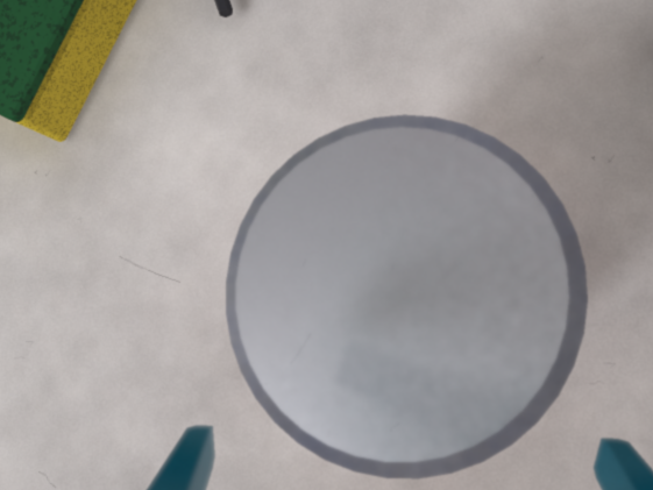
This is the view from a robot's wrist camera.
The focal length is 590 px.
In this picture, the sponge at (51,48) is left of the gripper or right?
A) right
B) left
B
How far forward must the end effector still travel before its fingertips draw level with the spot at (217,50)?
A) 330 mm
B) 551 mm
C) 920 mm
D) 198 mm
D
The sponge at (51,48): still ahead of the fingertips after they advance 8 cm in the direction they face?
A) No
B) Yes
B
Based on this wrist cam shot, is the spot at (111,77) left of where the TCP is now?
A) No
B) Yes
B
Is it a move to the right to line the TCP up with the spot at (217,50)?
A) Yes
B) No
B
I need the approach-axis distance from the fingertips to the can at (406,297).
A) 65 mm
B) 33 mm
B
